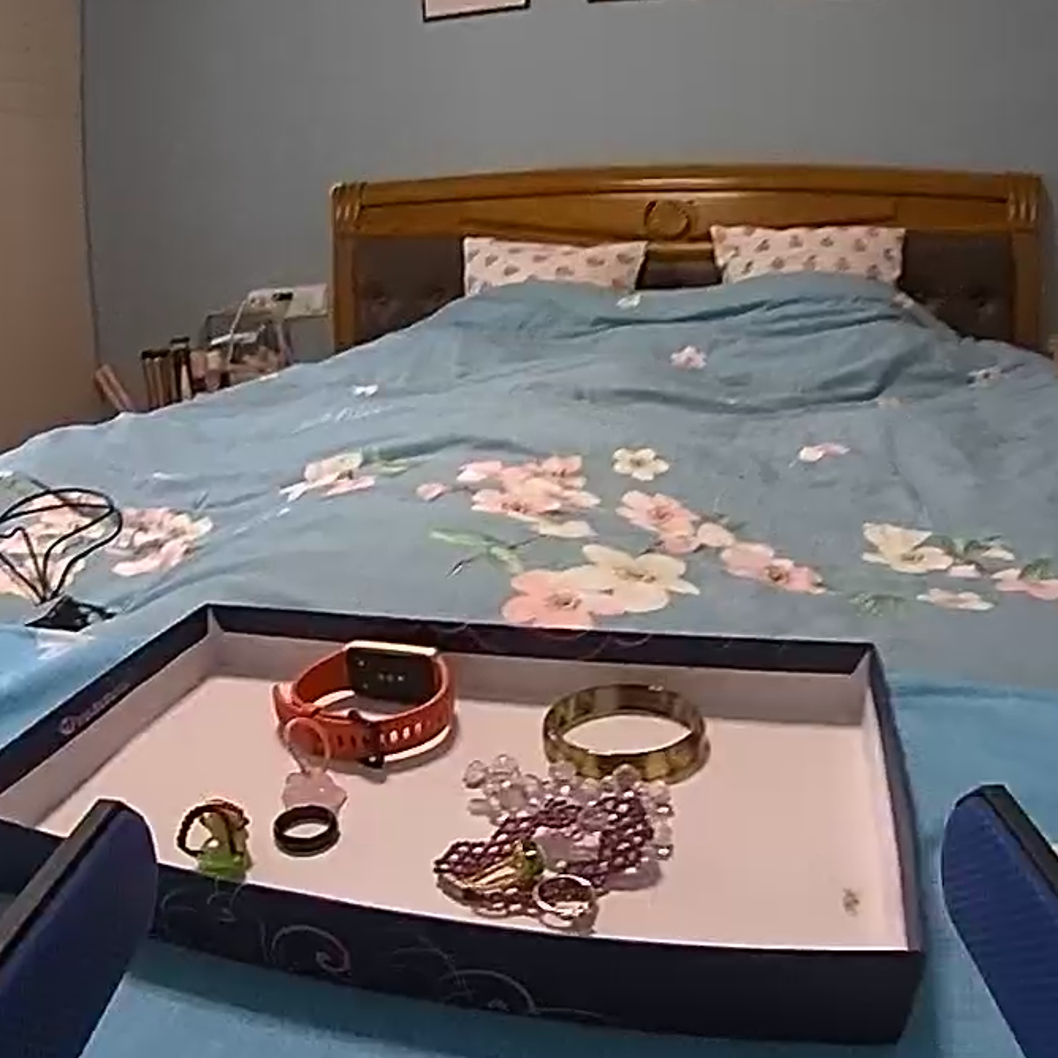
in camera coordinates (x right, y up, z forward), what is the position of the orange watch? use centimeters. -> (-8.2, -6.9, 35.2)
